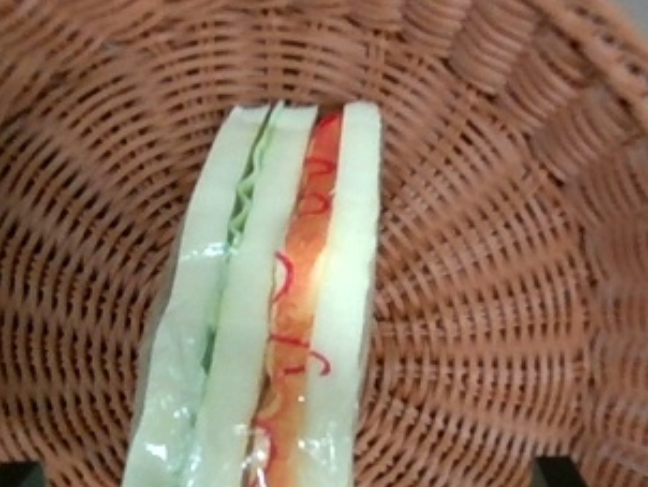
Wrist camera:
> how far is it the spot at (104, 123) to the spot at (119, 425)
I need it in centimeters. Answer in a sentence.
From the spot at (104, 123) to the spot at (119, 425) it is 10.0 cm.
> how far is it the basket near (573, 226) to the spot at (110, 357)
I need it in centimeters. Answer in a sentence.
From the basket near (573, 226) to the spot at (110, 357) it is 15.7 cm.
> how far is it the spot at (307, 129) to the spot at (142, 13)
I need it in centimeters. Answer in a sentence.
From the spot at (307, 129) to the spot at (142, 13) it is 6.6 cm.
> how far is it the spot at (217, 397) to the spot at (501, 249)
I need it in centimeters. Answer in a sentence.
From the spot at (217, 397) to the spot at (501, 249) it is 11.8 cm.
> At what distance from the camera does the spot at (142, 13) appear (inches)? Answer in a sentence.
From the viewpoint of this photo, the spot at (142, 13) is 10.1 in away.
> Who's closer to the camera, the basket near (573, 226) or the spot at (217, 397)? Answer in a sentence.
Between the basket near (573, 226) and the spot at (217, 397), the one more in the foreground is the spot at (217, 397).
